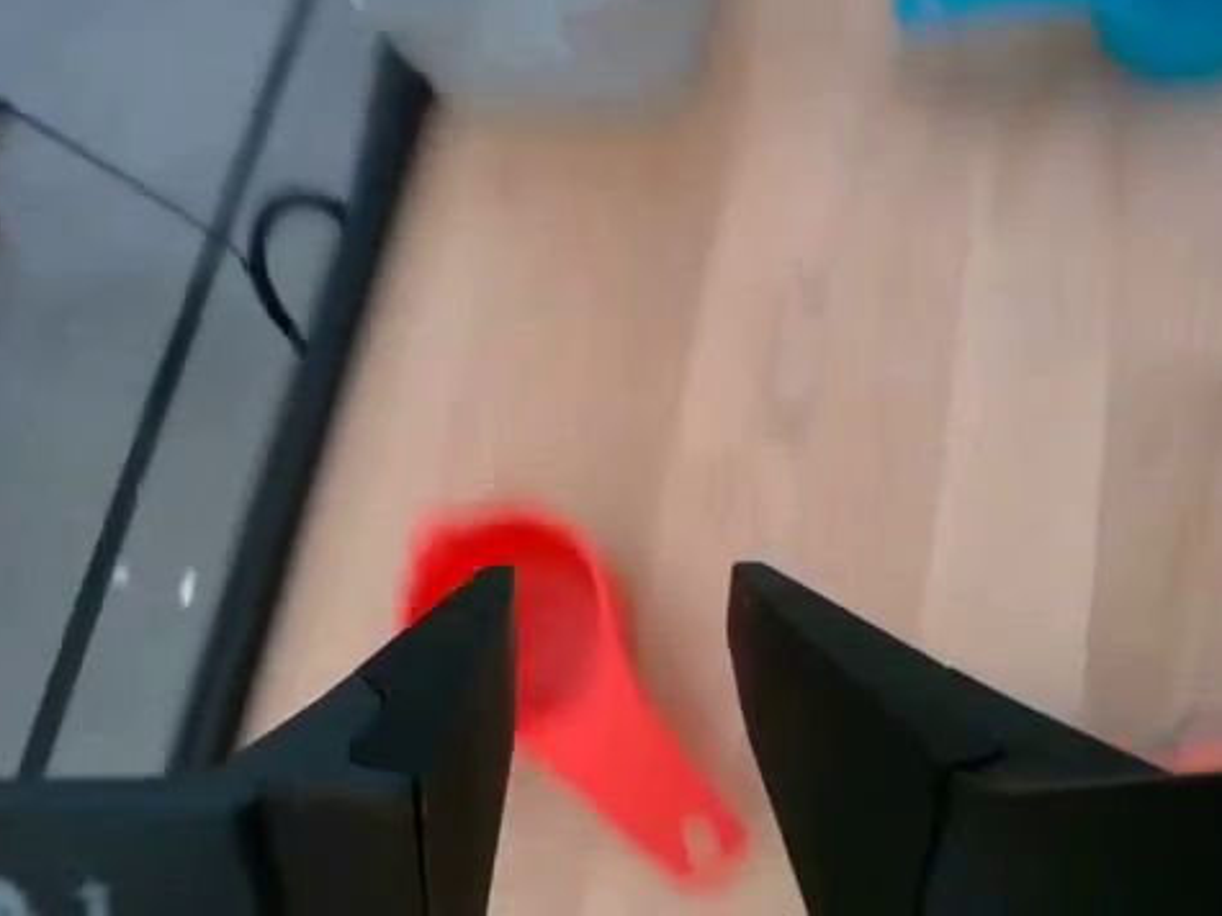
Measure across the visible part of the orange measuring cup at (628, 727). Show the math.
Actual size ≈ 14.6 cm
Opposite edges: (441, 523), (742, 851)
Size in the image = √((742 − 441)² + (851 − 523)²) = 445 px
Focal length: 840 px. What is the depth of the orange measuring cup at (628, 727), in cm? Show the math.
Depth = focal length × actual size / size in the image = 840 × 14.6 / 445 = 27.6 cm
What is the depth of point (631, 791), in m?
0.265
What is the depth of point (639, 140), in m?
0.362
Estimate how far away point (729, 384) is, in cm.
31.3
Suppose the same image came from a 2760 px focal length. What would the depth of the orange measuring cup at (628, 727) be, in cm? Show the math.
Depth = focal length × actual size / size in the image = 2760 × 14.6 / 445 = 90.6 cm
